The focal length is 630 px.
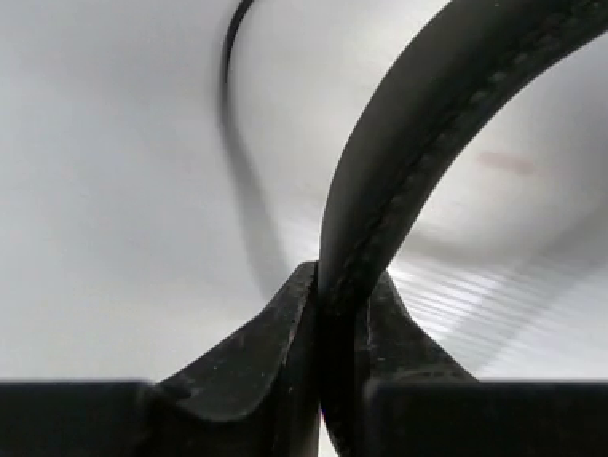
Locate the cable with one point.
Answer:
(238,23)

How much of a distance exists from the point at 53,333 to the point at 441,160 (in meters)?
0.234

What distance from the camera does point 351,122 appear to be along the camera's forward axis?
262 mm

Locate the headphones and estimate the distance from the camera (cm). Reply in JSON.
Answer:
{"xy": [508, 61], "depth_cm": 8.7}

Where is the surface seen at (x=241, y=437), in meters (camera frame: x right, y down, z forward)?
(-0.006, 0.021, 0.065)

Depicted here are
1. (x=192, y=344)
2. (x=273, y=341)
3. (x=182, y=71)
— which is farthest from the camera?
(x=192, y=344)

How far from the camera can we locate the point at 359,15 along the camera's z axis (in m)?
0.251

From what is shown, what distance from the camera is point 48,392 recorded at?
0.122 ft

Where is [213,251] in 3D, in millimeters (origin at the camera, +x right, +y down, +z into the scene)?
(-38, 10, 274)

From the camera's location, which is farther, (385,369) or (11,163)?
(11,163)

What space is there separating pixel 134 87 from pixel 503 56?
19.8 cm

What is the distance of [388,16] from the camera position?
252mm

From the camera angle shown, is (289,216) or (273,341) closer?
(273,341)

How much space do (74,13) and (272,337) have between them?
19.9 cm

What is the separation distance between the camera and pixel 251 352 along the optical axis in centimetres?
9.4

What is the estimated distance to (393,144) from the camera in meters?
0.098

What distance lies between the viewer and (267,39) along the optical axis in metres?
0.253

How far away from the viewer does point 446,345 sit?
28.8 centimetres

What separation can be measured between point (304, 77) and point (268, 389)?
0.195 m
